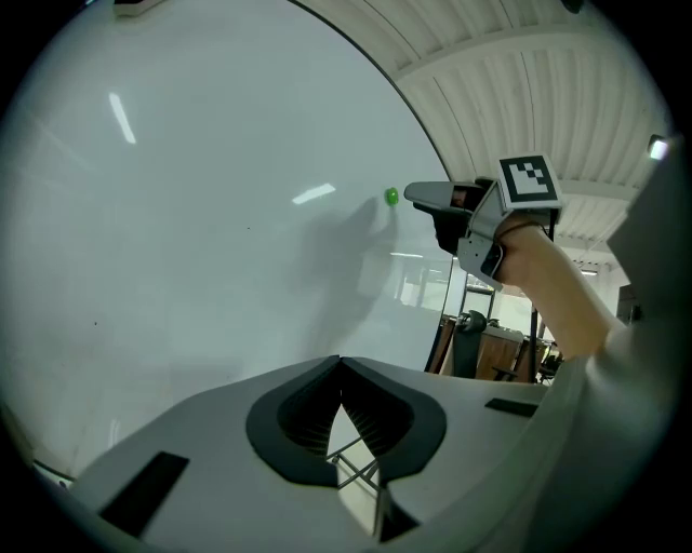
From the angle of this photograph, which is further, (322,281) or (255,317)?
(322,281)

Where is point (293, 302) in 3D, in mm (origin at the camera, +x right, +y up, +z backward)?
(-59, -32, -179)

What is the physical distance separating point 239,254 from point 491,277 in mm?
259

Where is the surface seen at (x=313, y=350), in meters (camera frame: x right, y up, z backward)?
(-0.044, -0.102, -0.206)

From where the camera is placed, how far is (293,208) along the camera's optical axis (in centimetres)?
16.3

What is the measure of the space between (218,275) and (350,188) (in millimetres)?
192

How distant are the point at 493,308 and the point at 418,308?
569.3cm

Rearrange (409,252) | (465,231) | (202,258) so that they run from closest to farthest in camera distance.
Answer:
1. (202,258)
2. (465,231)
3. (409,252)

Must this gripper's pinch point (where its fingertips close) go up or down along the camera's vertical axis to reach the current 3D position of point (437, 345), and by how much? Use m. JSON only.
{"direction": "down", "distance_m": 0.259}

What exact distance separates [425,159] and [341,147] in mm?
329

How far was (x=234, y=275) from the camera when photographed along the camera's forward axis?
134 mm

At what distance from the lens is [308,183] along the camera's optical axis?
0.169 m

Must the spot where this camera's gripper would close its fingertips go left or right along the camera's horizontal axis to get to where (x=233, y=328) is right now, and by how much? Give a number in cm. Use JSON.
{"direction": "left", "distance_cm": 11.8}

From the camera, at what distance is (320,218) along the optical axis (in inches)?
7.36

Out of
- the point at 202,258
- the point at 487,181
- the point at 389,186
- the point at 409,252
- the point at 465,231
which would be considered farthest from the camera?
the point at 409,252

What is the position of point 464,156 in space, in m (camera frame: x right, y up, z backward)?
(1.457, 1.467, -1.477)

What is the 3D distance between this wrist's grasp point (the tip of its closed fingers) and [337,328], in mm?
125

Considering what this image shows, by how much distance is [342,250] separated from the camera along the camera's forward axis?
0.216 metres

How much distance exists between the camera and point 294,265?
174 mm

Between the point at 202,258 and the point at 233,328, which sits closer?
the point at 202,258

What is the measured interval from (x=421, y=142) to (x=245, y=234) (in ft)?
1.626

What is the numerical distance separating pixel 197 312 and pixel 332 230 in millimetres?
170

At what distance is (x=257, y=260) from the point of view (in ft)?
0.483

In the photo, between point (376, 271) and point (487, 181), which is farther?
point (376, 271)

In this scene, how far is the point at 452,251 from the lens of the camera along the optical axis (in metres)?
0.210

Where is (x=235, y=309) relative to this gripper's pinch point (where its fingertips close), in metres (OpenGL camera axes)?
(-0.113, 0.020, -0.028)

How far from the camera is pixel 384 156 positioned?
25.1 cm
